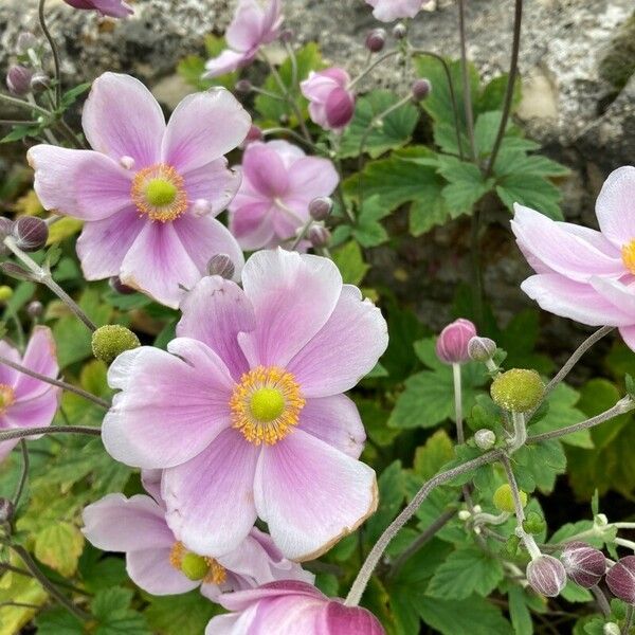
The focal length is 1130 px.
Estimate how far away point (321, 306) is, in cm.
26.2
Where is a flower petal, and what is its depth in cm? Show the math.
Position in the image: (166, 404)
Edge pixels: (114, 457), (215, 354)
Size in the image = √((215 − 114)² + (457 − 354)²) = 144 px
Physical size ≈ 3.2 cm
Distance = focal length × physical size ÷ size in the image = 1130 × 3.2 ÷ 144 = 25.1 cm
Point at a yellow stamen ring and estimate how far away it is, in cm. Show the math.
Position in the image: (266, 404)
Edge pixels: (252, 442), (279, 368)
Size in the image = √((279 − 252)² + (442 − 368)²) = 79 px
Physical size ≈ 1.9 cm
Distance = focal length × physical size ÷ size in the image = 1130 × 1.9 ÷ 79 = 27.2 cm
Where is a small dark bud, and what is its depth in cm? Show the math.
Position in the image: (583, 563)
Edge pixels: (566, 545), (599, 580)
Size in the image = √((599 − 566)² + (580 − 545)²) = 48 px
Physical size ≈ 1.1 cm
Distance = focal length × physical size ÷ size in the image = 1130 × 1.1 ÷ 48 = 25.9 cm
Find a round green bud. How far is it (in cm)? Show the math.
Position in the image: (518, 389)
Edge pixels: (490, 392), (544, 387)
Size in the image = √((544 − 490)² + (392 − 387)²) = 54 px
Physical size ≈ 1.2 cm
Distance = focal length × physical size ÷ size in the image = 1130 × 1.2 ÷ 54 = 25.1 cm
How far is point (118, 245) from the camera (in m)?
0.313
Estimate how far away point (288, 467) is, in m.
0.268
